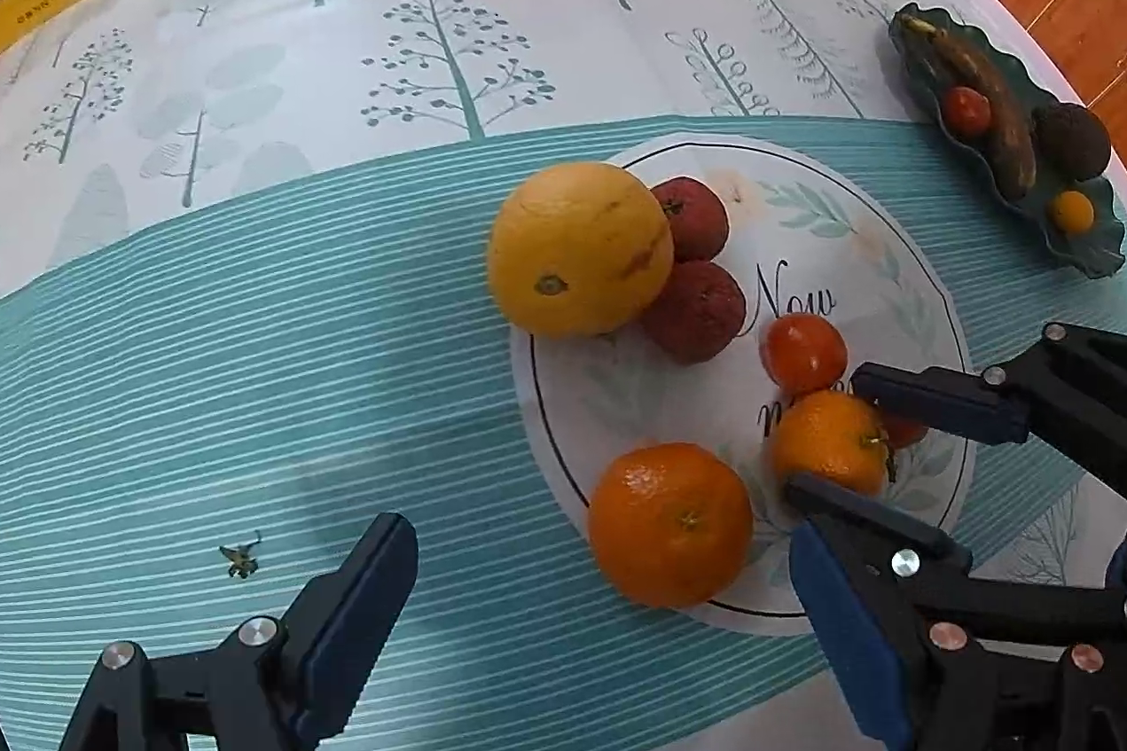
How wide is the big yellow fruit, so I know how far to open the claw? 52 millimeters
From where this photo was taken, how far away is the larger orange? 131 millimeters
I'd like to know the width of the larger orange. 44 millimeters
